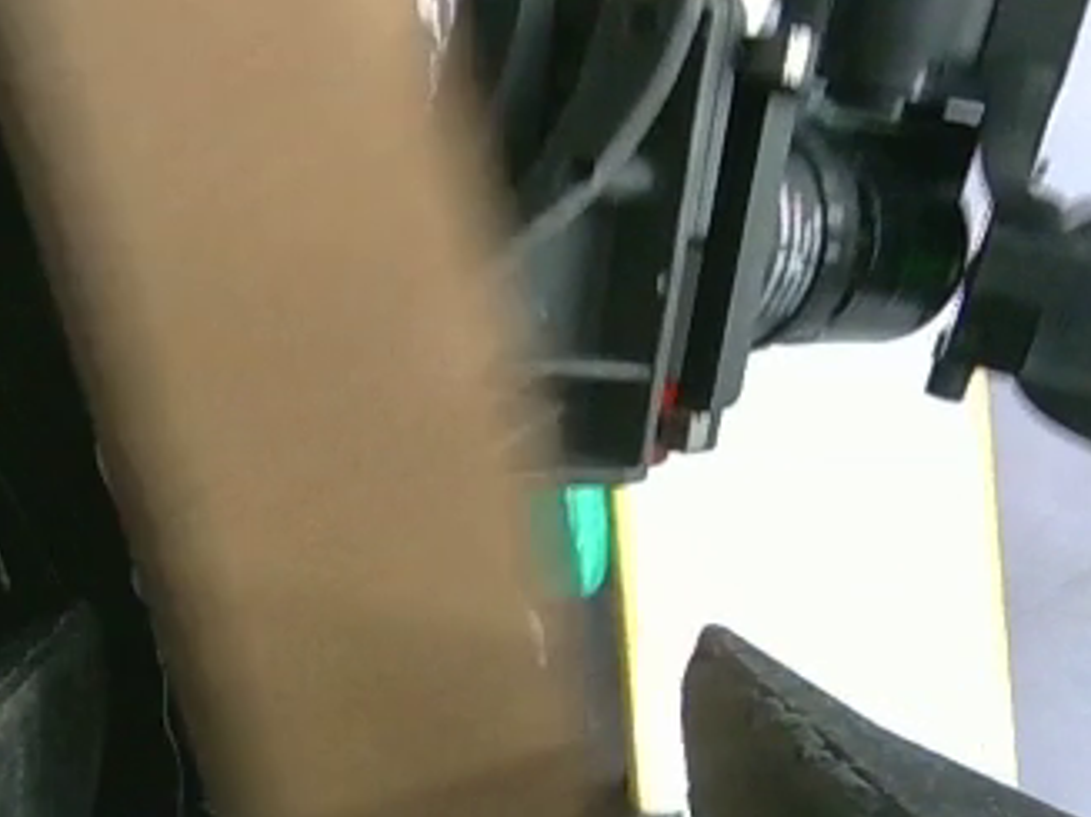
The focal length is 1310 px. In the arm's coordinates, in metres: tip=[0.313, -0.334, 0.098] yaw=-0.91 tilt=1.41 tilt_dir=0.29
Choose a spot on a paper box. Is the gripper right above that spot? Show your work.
Paper box: at (328, 515)
Spot straight below the gripper: (383, 651)
Error right in the picture ≈ -0.017 m
Error up in the picture ≈ 0.011 m
Picture right, in the arm's axes = (cos(yaw), sin(yaw)) = (cos(-0.91), sin(-0.91)) = (0.614, -0.790)
Picture up, in the arm's axes = (-sin(yaw), cos(yaw)) = (0.790, 0.614)
Move = error right · picture right + error up · picture up = -0.017 · (0.614, -0.790) + 0.011 · (0.790, 0.614) = (-0.002, 0.020) m
New position = tip + move = (0.313, -0.334) + (-0.002, 0.020) = (0.311, -0.314) m
Distance to move = √((-0.002)² + 0.020²) = 0.02010 m
Lined up (within 0.02 m)? 0.02010 ≥ 0.02, so no
